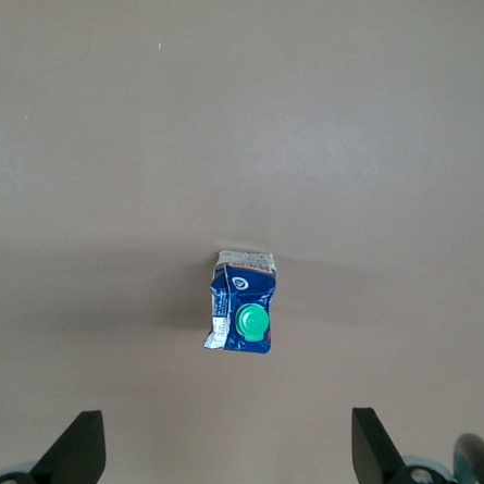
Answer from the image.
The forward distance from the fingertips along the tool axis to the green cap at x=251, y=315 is 25.3 centimetres.
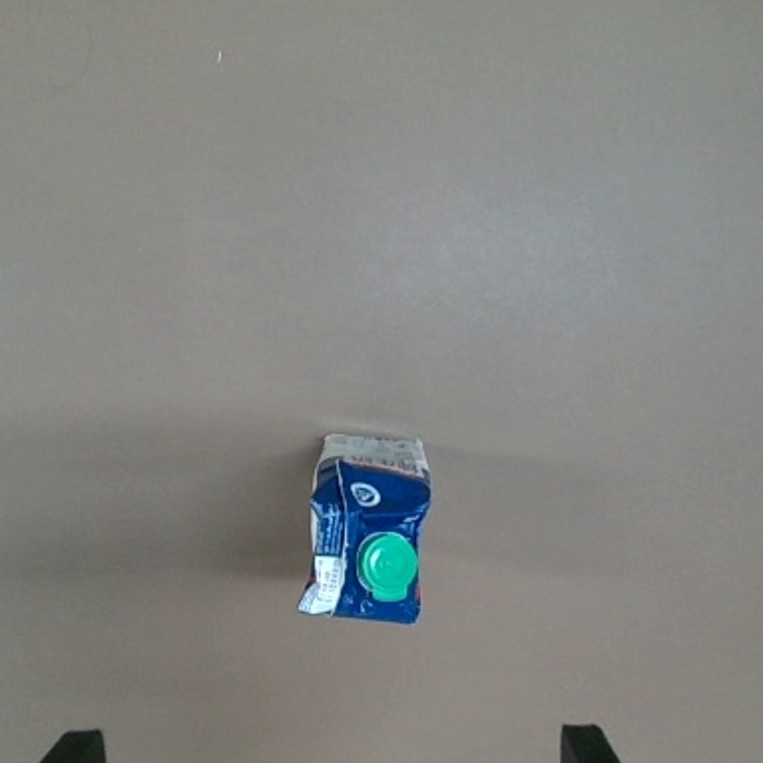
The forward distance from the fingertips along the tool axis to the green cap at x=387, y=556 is 25.3 centimetres.
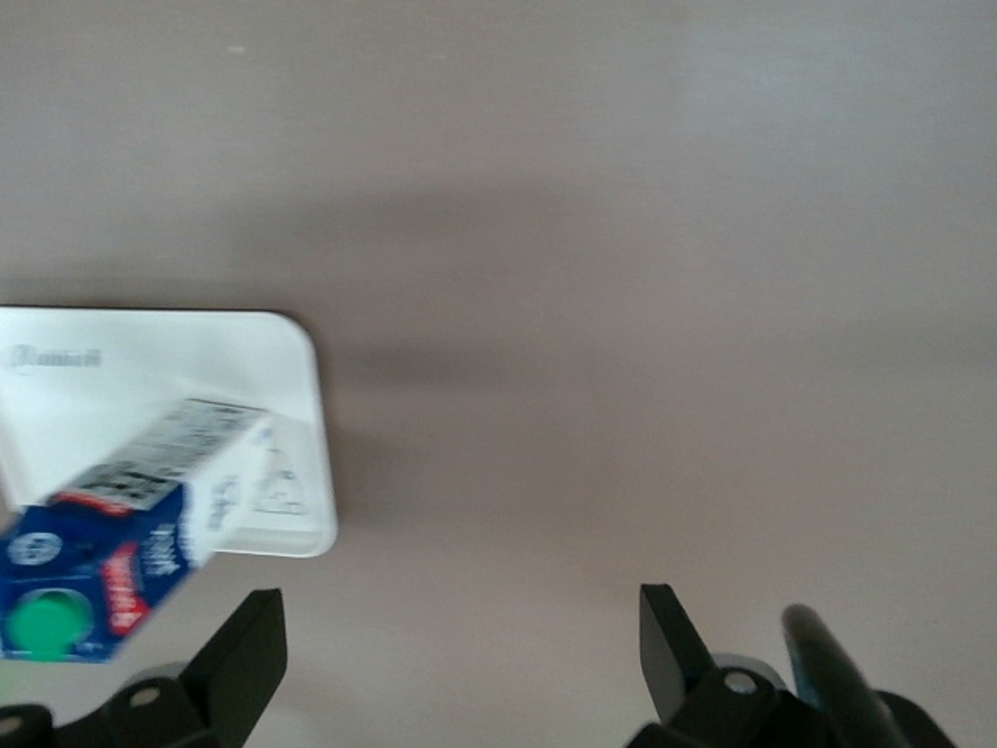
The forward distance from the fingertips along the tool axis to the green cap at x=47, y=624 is 13.7 centimetres.
